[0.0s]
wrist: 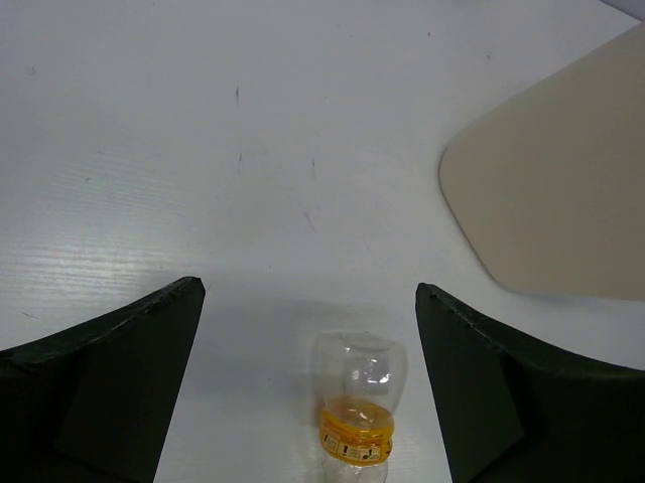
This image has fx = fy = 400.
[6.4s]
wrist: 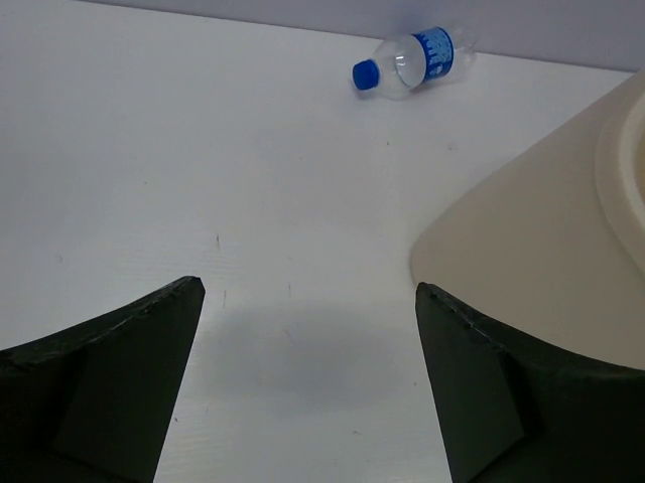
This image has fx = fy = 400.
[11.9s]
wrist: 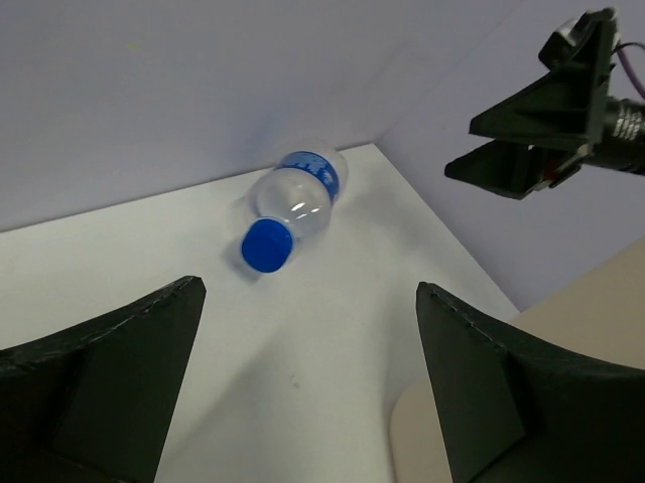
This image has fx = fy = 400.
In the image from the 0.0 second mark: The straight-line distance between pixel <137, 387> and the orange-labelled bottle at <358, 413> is 24 cm.
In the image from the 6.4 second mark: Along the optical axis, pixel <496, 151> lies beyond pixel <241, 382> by 13 cm.
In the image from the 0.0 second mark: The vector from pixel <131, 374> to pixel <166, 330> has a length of 2 cm.
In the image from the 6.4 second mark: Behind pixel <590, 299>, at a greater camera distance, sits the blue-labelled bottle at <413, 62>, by 22 cm.
